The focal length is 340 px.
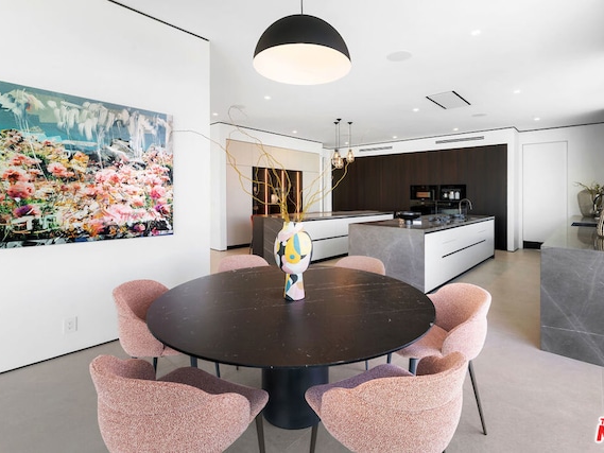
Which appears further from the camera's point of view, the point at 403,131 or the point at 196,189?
the point at 403,131

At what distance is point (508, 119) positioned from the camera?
278 inches

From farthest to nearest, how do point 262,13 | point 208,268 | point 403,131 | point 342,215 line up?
point 403,131
point 342,215
point 208,268
point 262,13

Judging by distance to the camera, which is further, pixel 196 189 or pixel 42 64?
pixel 196 189

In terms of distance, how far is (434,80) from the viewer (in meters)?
4.78

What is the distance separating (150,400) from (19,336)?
7.22 feet

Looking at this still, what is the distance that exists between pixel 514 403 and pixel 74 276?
10.7ft

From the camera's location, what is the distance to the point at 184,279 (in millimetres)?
3498

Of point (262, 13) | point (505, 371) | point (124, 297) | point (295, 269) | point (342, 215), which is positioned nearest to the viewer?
point (295, 269)

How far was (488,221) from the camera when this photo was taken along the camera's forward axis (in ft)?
22.3

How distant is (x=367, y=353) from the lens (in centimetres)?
116

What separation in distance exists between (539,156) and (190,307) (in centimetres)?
915

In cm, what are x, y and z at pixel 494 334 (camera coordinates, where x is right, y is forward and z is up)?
(181, 321, -102)

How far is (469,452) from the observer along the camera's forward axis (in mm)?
1707

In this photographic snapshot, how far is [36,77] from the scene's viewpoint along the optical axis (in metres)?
2.56

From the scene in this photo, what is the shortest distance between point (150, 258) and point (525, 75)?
204 inches

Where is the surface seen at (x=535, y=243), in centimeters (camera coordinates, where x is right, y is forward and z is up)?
(561, 819, -41)

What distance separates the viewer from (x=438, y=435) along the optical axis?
111 centimetres

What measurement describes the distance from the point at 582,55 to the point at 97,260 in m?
5.57

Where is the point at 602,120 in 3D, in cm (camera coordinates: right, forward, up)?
(629, 711, 222)

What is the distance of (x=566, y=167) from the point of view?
7.72 m

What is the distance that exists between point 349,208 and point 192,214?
25.6 ft

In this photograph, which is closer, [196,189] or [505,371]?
[505,371]
